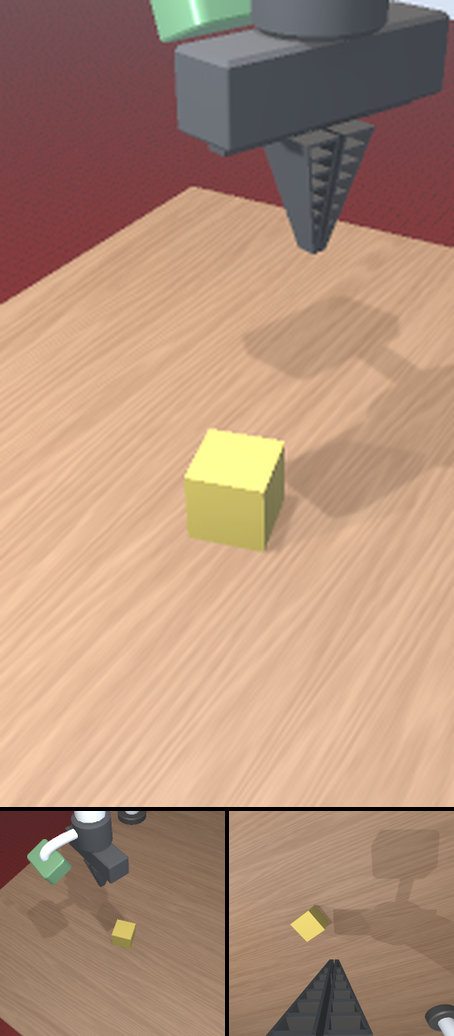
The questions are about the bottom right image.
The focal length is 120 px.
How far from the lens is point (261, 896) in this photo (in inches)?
8.98

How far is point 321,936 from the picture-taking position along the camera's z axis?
0.835 ft

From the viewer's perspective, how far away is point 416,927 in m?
0.24

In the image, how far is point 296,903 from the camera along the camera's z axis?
0.753 feet

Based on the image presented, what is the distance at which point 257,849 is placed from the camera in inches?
7.83

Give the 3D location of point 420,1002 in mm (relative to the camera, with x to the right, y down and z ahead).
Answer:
(219, 218, 320)

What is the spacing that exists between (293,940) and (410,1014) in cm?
38.8

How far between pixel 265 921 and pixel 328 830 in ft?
0.66

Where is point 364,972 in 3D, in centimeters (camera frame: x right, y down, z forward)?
(5.5, 11.7, 28.6)

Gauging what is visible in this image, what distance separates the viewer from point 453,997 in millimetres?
307

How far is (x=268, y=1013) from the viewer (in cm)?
36.2

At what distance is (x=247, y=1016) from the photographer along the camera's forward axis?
371 millimetres

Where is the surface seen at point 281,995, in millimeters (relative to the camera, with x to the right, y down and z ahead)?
(-162, 194, 330)

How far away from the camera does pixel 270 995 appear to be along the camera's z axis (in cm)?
33.1
